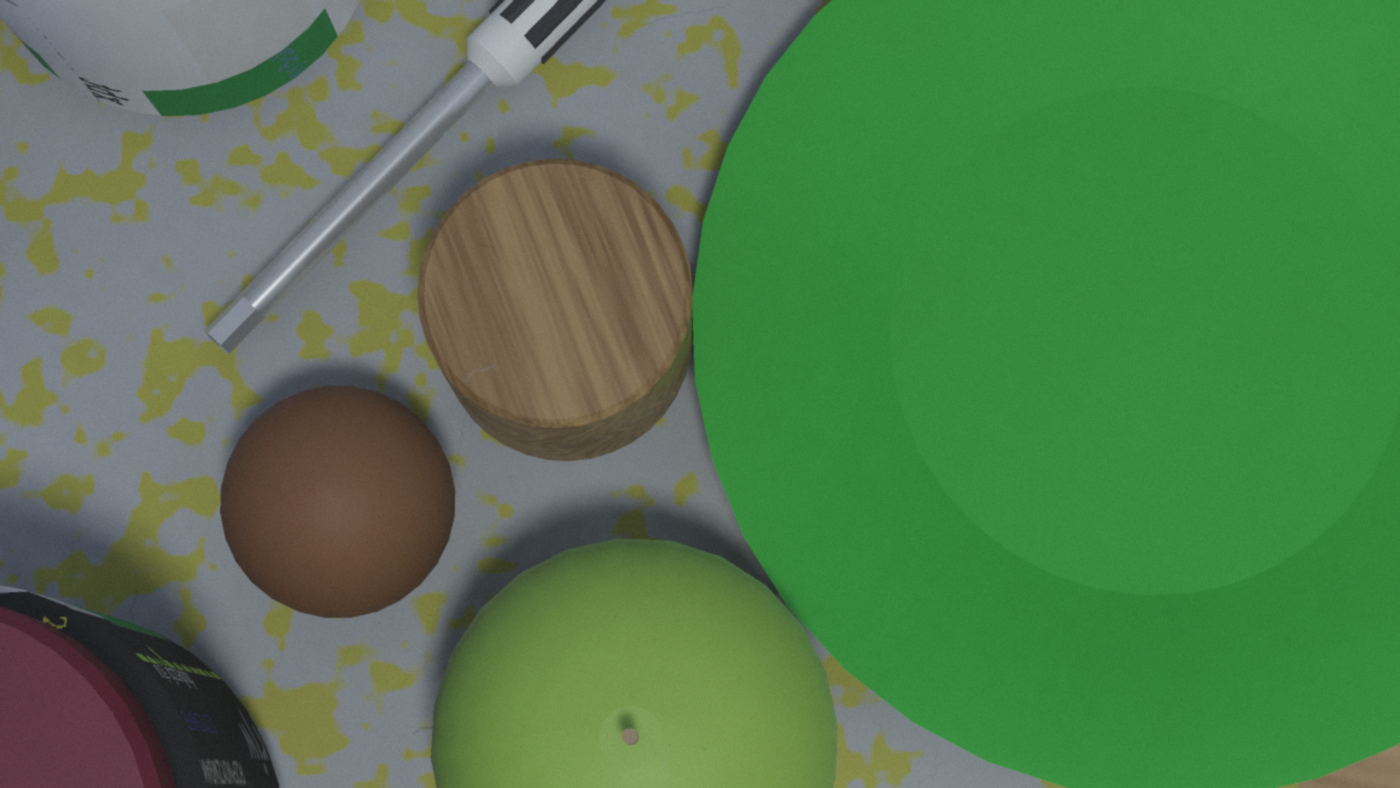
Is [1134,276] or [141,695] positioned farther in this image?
[1134,276]

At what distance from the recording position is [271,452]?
0.433 metres

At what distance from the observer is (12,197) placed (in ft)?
1.577

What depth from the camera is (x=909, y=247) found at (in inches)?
18.73

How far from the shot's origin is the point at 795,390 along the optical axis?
46.3cm

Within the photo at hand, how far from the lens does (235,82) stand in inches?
18.27

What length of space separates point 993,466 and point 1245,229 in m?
0.068

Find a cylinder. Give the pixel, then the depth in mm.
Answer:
(558, 308), 430 mm

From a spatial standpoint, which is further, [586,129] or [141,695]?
[586,129]

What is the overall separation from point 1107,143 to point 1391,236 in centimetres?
5.8

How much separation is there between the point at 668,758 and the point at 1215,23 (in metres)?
0.186

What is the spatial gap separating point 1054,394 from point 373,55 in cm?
15.0

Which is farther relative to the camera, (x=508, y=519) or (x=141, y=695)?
(x=508, y=519)

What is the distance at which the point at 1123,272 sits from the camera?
1.559ft

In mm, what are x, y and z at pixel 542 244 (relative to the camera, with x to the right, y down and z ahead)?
(-28, -26, 432)

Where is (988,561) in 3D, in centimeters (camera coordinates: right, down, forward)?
(5.5, 3.2, 46.4)

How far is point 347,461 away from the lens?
1.411 ft

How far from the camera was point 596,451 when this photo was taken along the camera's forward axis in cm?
46.4
